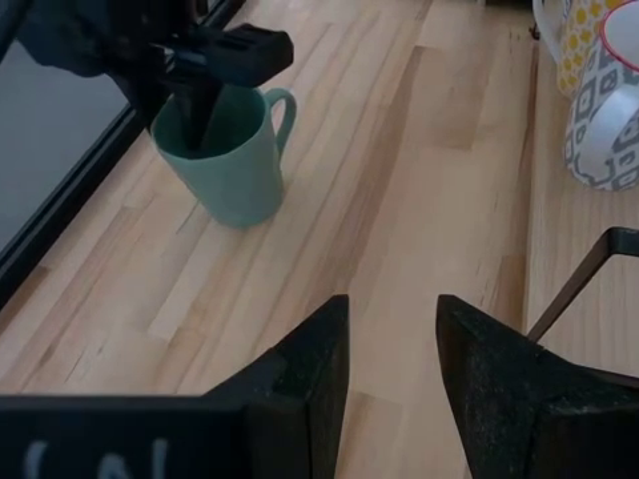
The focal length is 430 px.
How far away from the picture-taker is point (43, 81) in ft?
5.983

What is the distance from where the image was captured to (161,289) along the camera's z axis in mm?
370

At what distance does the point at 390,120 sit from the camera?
0.437 m

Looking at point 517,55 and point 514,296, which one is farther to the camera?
point 517,55

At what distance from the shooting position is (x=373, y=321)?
326 millimetres

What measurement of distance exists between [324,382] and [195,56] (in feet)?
0.816

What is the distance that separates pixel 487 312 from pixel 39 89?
2025 mm

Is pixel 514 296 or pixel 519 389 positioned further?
pixel 514 296

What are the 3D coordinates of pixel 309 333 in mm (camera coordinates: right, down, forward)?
(-2, 18, 82)

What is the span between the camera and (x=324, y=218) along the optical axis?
0.383 metres

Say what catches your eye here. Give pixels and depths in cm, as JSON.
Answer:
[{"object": "green mug", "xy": [232, 159], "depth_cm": 30.9}]

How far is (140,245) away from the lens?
0.397m

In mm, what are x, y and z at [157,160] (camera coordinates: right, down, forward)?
(-162, -80, 452)

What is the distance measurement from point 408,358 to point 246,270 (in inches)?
5.92

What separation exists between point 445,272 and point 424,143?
0.467 feet

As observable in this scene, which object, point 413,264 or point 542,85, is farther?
point 542,85

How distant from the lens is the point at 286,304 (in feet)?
1.131

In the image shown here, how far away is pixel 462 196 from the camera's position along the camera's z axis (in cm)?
37.4
